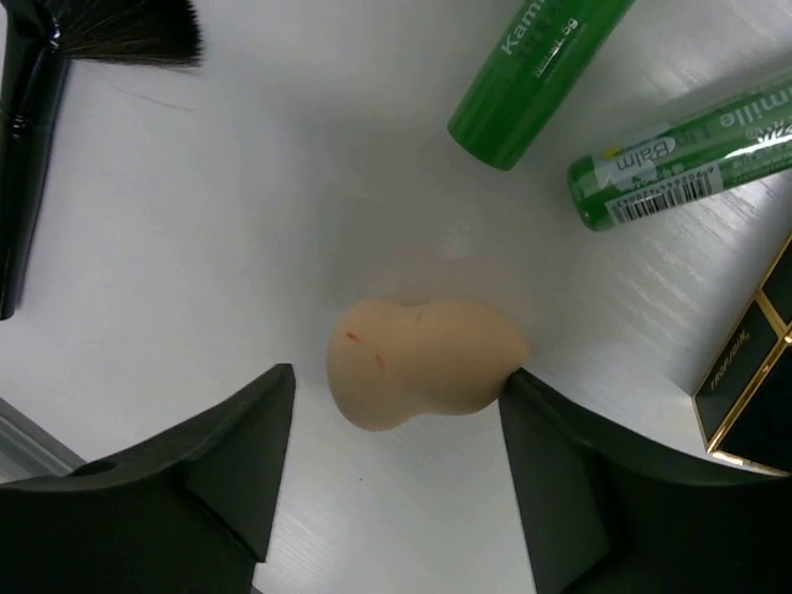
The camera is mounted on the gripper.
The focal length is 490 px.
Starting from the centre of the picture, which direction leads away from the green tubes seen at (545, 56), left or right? Left.
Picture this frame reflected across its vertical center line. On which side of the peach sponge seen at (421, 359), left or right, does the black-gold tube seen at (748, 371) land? Left.
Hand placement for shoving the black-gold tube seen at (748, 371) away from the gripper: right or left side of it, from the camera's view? Left.
